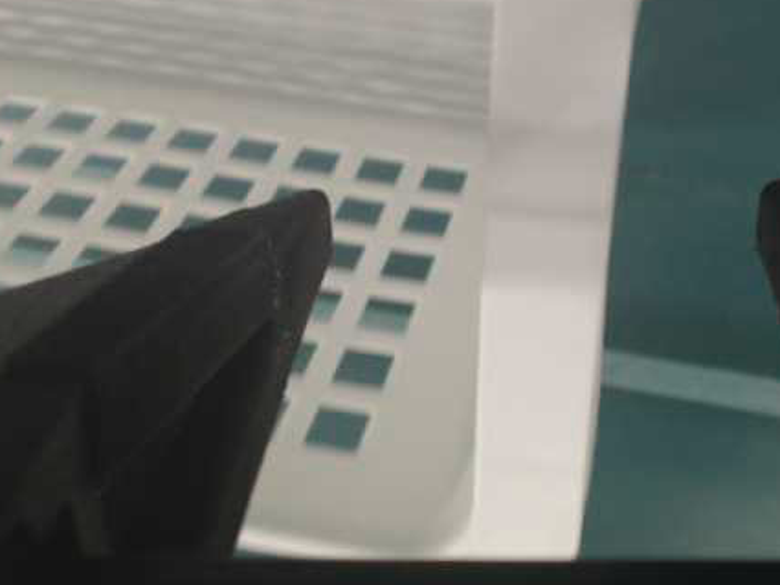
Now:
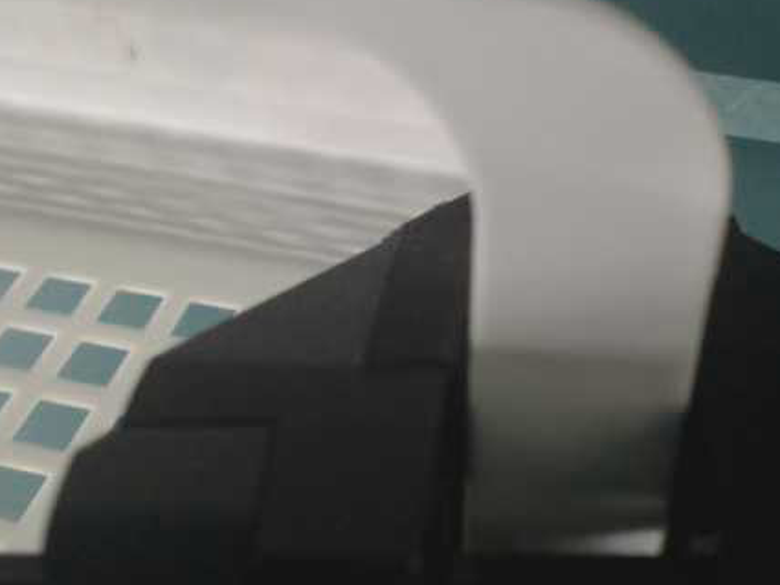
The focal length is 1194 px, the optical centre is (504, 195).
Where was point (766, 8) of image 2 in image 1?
[638, 316]
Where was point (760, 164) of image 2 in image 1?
[643, 404]
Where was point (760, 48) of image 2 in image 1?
[637, 338]
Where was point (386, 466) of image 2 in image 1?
out of view
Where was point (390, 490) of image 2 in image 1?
out of view
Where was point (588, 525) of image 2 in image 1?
out of view
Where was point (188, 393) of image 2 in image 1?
out of view
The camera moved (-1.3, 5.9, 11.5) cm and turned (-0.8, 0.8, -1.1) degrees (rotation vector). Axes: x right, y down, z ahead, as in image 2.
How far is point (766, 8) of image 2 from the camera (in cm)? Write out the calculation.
Match in image 1: (638, 316)
Lens distortion: small
Without the rotation = (638, 316) rotated by (0.8, -0.8, 1.1) degrees = (619, 301)
Parallax in y = 301 - 8 = 293 px
Pixels from centre = 301 - 195 = 106 px
Depth = (focal length * move down - pixels from centre * move ahead) / parallax = (1194 * 5.9 - 106 * 11.5) / 293 = (7044.6 - 1219) / 293 = 5825.6 / 293 = 19.9 cm
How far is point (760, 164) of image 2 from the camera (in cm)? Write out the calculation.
Match in image 1: (643, 404)
Lens distortion: small
Without the rotation = (643, 404) rotated by (0.8, -0.8, 1.1) degrees = (622, 389)
Parallax in y = 389 - 164 = 225 px
Pixels from centre = 389 - 195 = 194 px
Depth = (focal length * move down - pixels from centre * move ahead) / parallax = (1194 * 5.9 - 194 * 11.5) / 225 = (7044.6 - 2231) / 225 = 4813.6 / 225 = 21.4 cm
